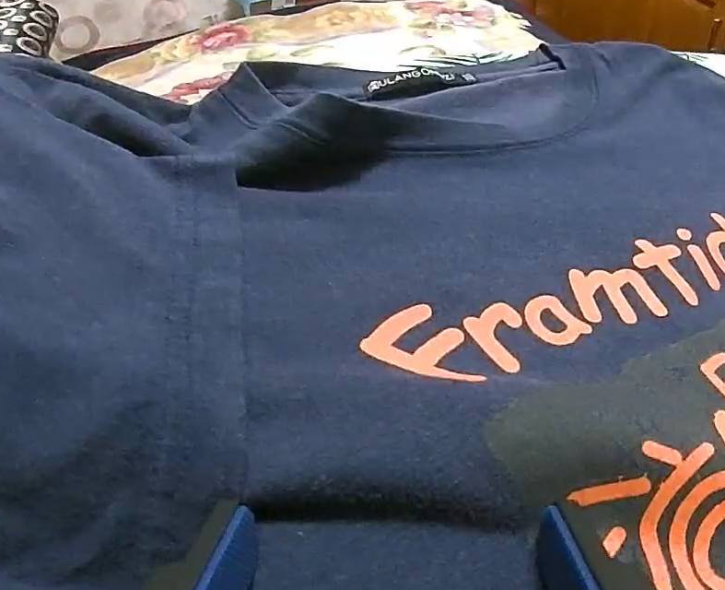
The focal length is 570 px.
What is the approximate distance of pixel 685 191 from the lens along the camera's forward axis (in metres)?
0.211

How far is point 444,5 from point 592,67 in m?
1.204

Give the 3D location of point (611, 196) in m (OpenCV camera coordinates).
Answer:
(0.097, -0.041, 0.207)

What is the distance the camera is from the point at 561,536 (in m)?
0.095

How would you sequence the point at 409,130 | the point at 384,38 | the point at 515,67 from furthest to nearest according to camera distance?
1. the point at 384,38
2. the point at 515,67
3. the point at 409,130

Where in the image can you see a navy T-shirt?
(56, 309)

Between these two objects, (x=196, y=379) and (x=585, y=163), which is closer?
(x=196, y=379)

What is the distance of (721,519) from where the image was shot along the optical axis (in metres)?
0.108

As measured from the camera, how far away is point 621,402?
0.133 m

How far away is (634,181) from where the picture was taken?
21.6cm

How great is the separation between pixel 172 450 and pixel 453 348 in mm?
80

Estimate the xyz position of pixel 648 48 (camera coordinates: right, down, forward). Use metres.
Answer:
(0.175, -0.162, 0.301)

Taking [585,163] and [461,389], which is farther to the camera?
[585,163]

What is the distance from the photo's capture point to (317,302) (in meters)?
0.163

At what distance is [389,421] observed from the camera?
0.129m

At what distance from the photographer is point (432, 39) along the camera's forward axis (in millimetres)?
1138

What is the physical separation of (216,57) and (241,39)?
10.1 centimetres
